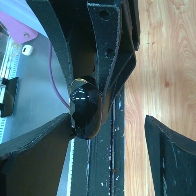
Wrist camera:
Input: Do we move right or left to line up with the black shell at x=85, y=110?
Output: I'd say left.
